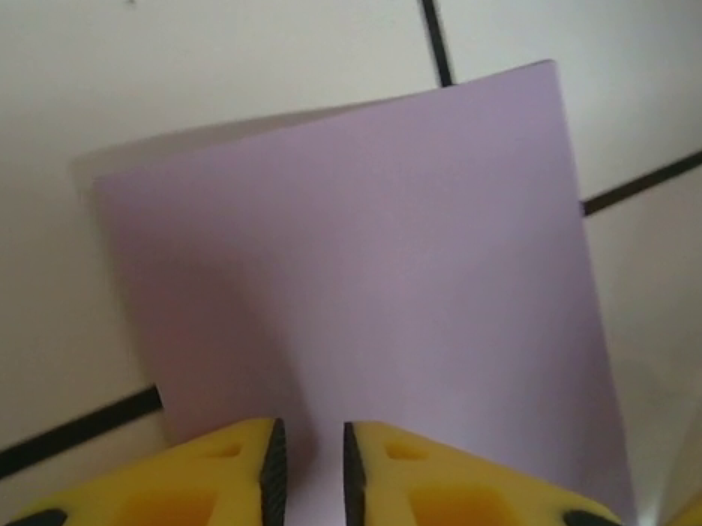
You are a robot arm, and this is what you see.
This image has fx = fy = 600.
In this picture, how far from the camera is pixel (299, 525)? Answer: Its depth is about 10.4 cm.
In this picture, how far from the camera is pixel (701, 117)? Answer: Its depth is about 15.7 cm.
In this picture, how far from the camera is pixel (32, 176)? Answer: Its depth is about 7.8 cm.
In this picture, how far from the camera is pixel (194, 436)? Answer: Its depth is about 9.3 cm.
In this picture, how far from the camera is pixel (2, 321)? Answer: Its depth is about 7.7 cm.
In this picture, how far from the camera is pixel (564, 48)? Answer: Its depth is about 13.0 cm.
